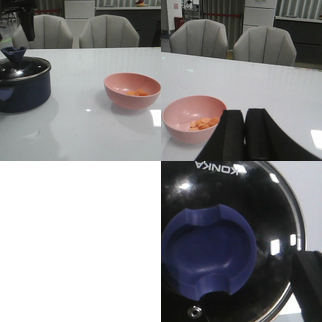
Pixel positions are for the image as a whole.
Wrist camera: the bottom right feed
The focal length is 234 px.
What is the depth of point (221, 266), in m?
0.153
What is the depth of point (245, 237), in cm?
15.1
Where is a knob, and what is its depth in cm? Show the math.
Position in the image: (208, 250)
Endpoints: (200, 209), (215, 291)
Size in pixels = sqrt((215 - 200)**2 + (291 - 209)**2) = 83 px
True size ~ 5.3 cm
Depth = focal length * true size / size in pixels = 234 * 5.3 / 83 = 14.9 cm
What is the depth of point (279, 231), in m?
0.199
